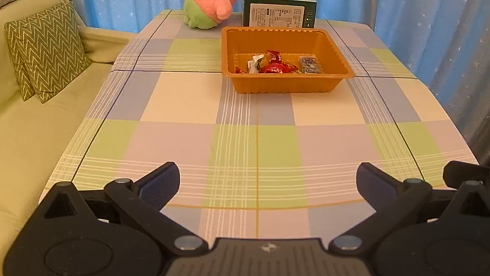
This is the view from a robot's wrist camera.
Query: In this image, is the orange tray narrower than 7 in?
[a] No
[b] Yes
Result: [a]
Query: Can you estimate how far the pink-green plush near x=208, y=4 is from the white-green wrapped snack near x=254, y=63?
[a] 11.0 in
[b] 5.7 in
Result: [a]
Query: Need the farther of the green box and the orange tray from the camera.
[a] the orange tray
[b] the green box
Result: [b]
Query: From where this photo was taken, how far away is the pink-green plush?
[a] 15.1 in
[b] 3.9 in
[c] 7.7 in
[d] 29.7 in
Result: [d]
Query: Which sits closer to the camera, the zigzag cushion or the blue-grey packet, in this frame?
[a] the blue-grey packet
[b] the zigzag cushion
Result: [a]
